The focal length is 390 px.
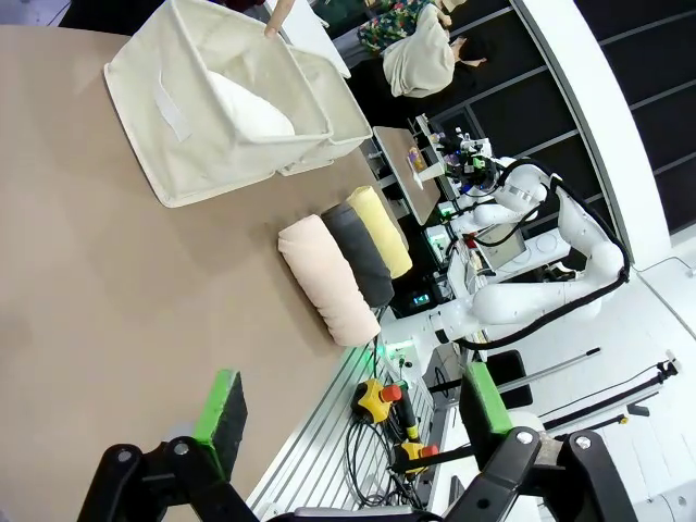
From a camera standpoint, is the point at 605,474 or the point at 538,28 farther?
the point at 538,28

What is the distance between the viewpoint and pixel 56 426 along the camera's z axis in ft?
0.722

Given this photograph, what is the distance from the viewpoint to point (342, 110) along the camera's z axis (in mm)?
869

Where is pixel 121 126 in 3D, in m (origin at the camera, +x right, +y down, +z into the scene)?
(-0.265, -0.165, 0.390)

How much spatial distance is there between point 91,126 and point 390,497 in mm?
924

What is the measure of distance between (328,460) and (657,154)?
4.588 metres

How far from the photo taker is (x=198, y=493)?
0.078 meters

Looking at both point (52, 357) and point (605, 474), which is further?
point (52, 357)

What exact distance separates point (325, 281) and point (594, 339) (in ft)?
11.238

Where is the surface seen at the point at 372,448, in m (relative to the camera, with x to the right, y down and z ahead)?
(0.057, 0.419, 0.848)

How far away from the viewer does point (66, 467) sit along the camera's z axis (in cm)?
21.2

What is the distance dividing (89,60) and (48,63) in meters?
0.067

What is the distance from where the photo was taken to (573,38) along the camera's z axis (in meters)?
3.256

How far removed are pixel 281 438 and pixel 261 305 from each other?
0.565 feet

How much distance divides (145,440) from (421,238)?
192.5 cm

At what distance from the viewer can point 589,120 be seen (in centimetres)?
347.6

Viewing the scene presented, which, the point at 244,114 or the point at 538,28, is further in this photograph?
the point at 538,28

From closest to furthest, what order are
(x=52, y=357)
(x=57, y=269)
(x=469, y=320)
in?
(x=52, y=357) < (x=57, y=269) < (x=469, y=320)

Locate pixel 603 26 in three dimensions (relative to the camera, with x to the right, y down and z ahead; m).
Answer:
(2.754, -2.597, 3.046)

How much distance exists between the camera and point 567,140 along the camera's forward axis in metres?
3.853

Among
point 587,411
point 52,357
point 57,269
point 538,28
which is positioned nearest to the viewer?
point 52,357

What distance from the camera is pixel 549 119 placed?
384.5cm

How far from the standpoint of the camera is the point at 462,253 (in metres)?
2.525
